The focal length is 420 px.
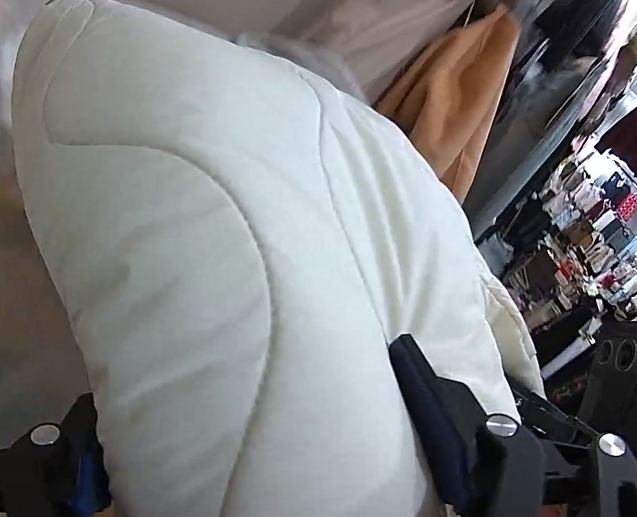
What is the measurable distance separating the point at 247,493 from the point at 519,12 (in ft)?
3.40

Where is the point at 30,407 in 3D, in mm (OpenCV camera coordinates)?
(-145, 80, 167)

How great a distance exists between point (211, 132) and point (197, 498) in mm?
87

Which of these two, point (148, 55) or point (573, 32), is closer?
point (148, 55)

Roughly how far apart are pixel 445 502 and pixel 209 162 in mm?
98

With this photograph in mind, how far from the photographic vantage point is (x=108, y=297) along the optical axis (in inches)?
3.41

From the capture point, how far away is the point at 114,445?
77mm

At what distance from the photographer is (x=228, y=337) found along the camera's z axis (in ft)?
0.28

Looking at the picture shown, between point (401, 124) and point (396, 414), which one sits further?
point (401, 124)

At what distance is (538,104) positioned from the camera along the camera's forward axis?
0.84 m

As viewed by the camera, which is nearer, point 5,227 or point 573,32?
point 5,227

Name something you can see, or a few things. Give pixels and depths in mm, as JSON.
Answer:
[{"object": "cream quilted jacket", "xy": [203, 217], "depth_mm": 92}]

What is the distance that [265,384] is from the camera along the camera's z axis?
0.08 meters

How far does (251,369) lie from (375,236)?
6.4 cm

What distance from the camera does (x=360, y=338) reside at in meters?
0.10

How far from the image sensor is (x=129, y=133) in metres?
0.10

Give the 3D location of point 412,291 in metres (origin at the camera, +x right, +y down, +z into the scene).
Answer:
(0.030, 0.010, 0.130)

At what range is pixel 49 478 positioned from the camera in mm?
61
